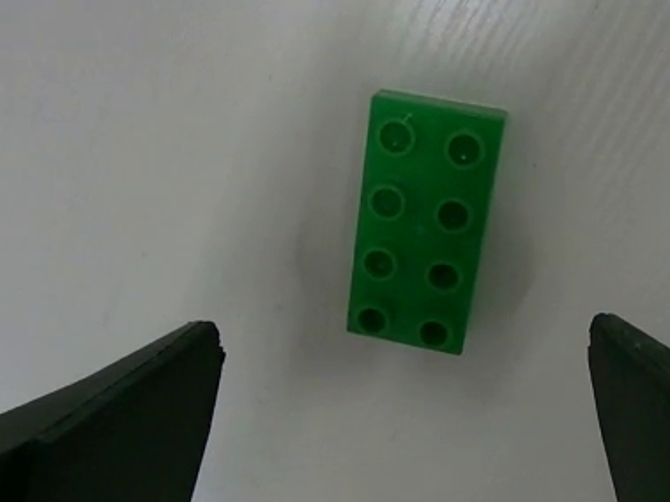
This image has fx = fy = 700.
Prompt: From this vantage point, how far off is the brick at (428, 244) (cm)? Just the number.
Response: 17.0

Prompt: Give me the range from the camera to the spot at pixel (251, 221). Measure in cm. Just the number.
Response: 19.7

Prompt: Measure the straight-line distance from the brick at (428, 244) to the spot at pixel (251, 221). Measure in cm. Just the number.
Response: 5.3

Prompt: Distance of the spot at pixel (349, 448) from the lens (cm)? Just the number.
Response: 21.7

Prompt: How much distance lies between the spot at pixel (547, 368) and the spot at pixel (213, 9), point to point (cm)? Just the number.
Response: 12.8

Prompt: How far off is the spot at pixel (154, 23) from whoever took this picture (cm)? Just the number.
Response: 18.4

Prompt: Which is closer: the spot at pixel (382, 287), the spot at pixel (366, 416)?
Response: spot at pixel (382, 287)

